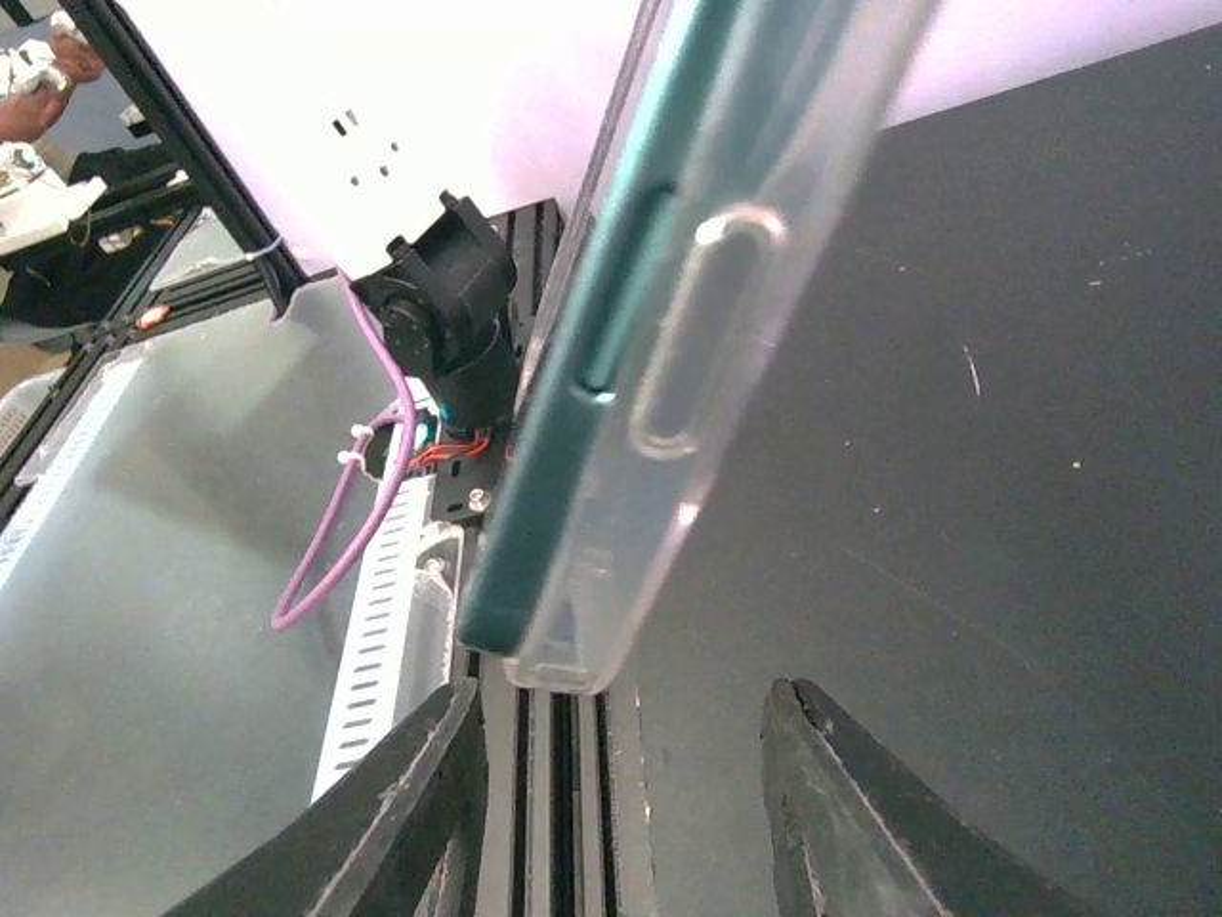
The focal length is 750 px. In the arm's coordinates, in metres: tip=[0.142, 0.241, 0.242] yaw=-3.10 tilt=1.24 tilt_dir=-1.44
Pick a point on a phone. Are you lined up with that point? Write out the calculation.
Phone: pixel (766, 96)
Going straight down, the gripper lands at: (625, 721)
Gap right in the picture ~ 0.027 m
Gap up in the picture ~ 0.002 m
Picture right, in the arm's axes = (cos(yaw), sin(yaw)) = (cos(-3.10), sin(-3.10)) = (-0.999, -0.042)
Picture up, in the arm's axes = (-sin(yaw), cos(yaw)) = (0.042, -0.999)
Move = gap right * picture right + gap up * picture up = 0.027 * (-0.999, -0.042) + 0.002 * (0.042, -0.999) = (-0.027, -0.003) m
Goal = tip + move = (0.142, 0.241) + (-0.027, -0.003) = (0.115, 0.238) m
Length of the move = sqrt((-0.027)**2 + (-0.003)**2) = 0.027 m
Lined up (within 0.02 m)? 0.027 >= 0.02, so no
